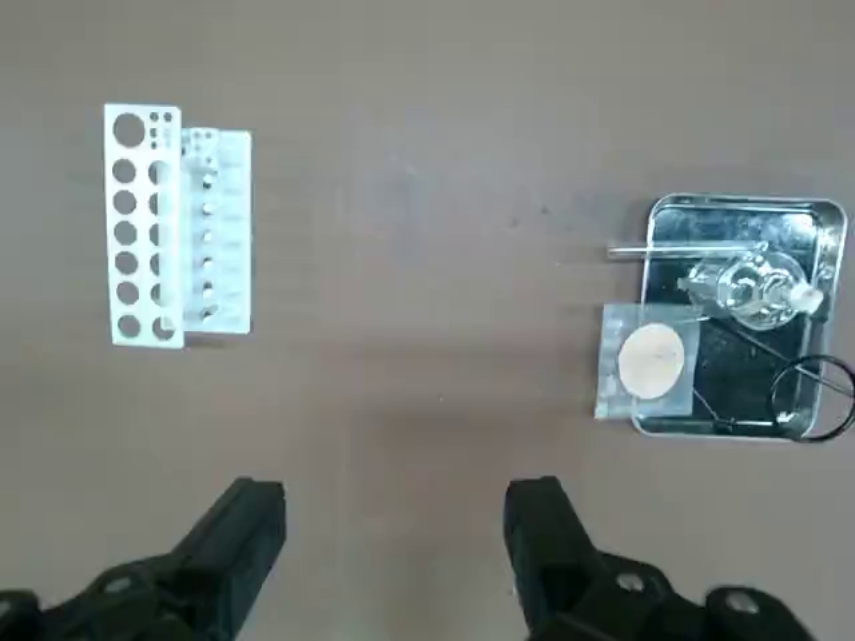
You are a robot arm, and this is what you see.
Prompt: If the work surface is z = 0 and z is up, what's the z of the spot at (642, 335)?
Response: about 2.4 cm

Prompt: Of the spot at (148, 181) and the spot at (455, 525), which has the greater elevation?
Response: the spot at (148, 181)

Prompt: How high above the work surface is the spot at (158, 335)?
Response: about 9.4 cm

